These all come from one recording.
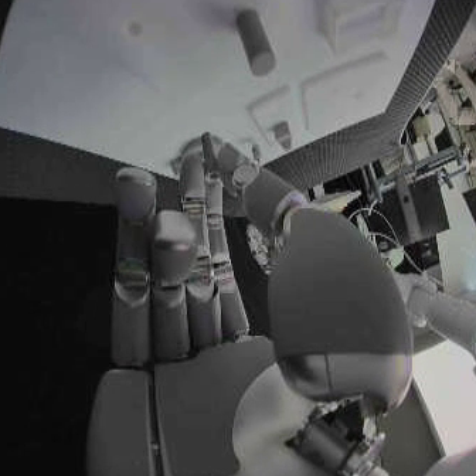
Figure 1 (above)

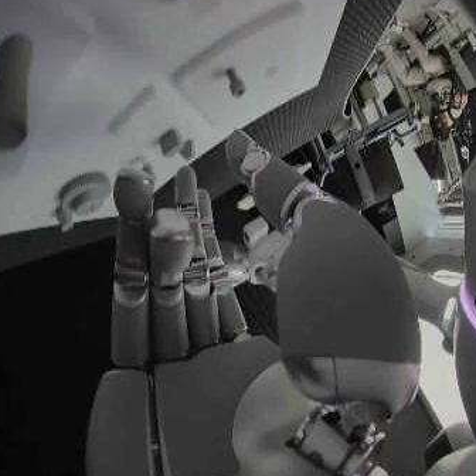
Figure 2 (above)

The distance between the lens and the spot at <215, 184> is 52.1cm.
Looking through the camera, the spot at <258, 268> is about 38.9cm away.
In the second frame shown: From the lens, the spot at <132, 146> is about 16.9cm away.
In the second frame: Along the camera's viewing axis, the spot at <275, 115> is 29.0cm out.
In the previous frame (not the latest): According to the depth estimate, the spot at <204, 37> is 10.9cm from the camera.
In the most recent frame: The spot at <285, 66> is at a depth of 16.4cm.
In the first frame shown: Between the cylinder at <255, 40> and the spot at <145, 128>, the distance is 13.8cm.
